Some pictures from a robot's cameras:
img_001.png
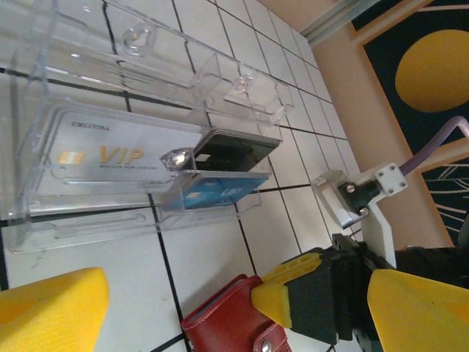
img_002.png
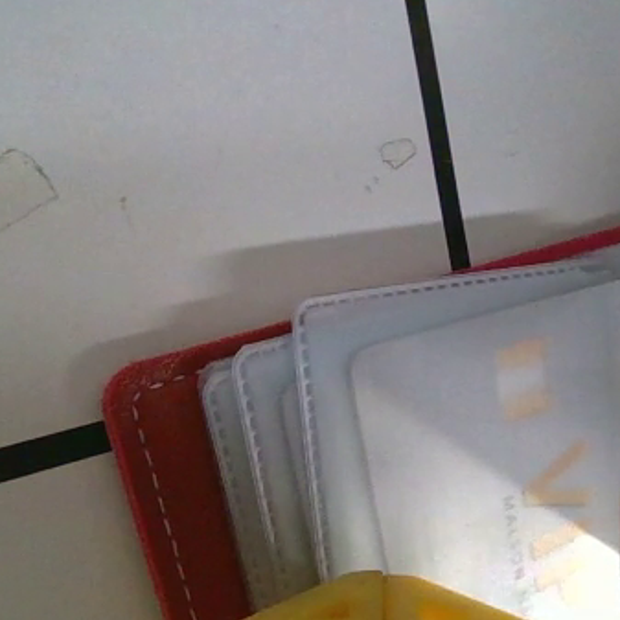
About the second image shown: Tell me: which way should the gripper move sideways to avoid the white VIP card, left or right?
Left.

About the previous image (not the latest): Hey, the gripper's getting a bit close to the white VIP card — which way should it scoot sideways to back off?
Right.

